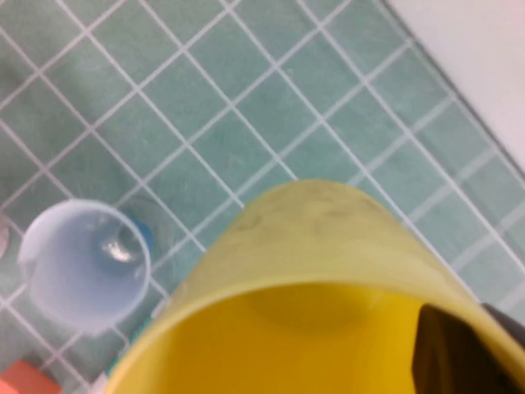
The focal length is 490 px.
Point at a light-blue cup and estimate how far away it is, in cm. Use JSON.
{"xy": [84, 258], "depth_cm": 34.9}
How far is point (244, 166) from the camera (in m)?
0.356
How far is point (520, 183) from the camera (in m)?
0.372
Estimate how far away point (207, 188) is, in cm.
35.4
